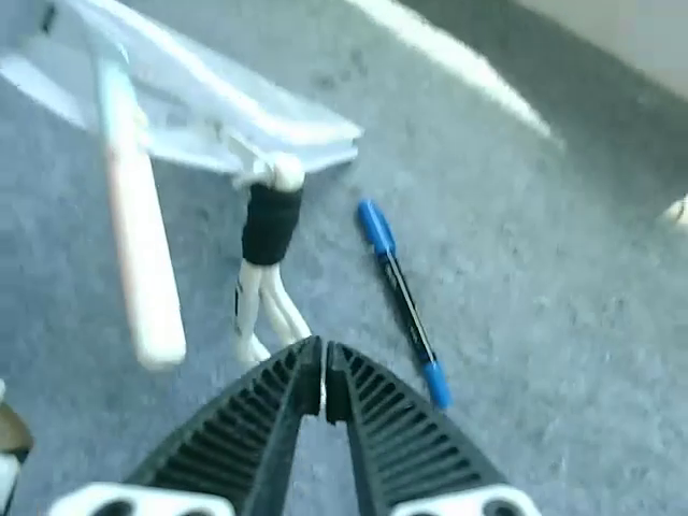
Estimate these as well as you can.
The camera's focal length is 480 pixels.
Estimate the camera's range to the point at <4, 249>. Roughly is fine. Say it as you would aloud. two hundred seventy-eight millimetres
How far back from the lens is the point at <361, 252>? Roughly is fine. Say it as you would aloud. two hundred ninety-seven millimetres
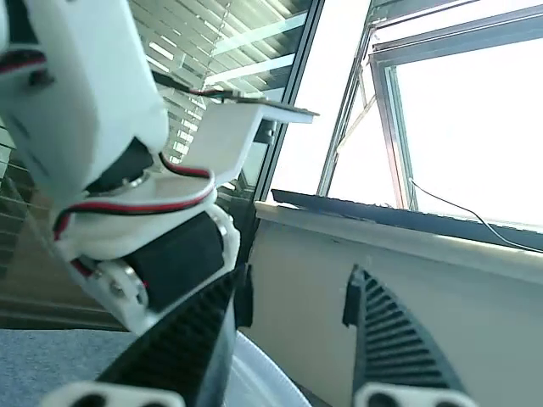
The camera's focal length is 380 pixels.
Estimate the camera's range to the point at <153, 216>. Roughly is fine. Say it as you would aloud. one hundred twenty millimetres
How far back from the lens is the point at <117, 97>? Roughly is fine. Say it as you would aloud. one hundred ten millimetres
